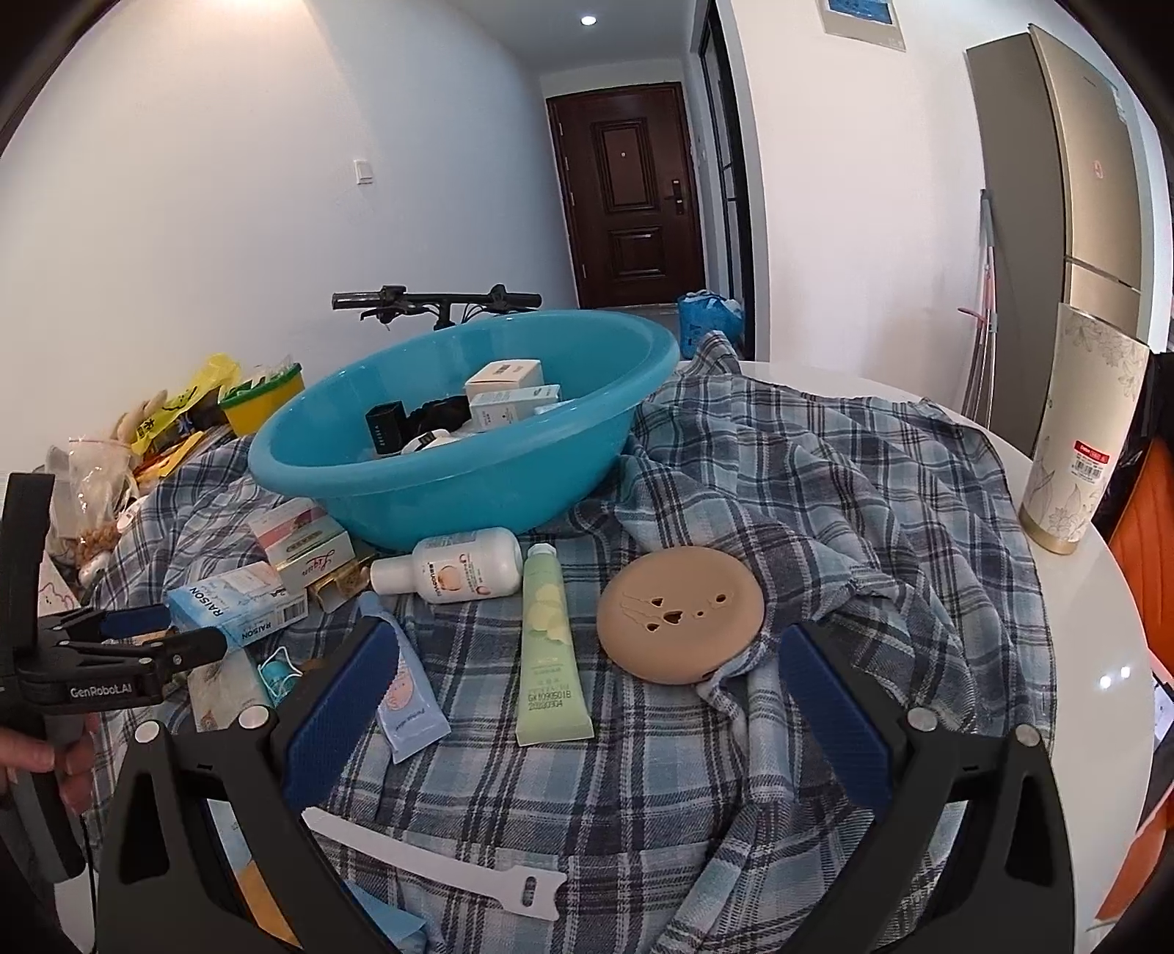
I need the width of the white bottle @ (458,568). About 3.7 centimeters.
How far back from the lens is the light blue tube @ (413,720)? 17.9 centimeters.
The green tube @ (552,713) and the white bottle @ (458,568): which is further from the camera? My answer is the white bottle.
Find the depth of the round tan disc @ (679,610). It's roughly 20.3 centimeters from the lens.
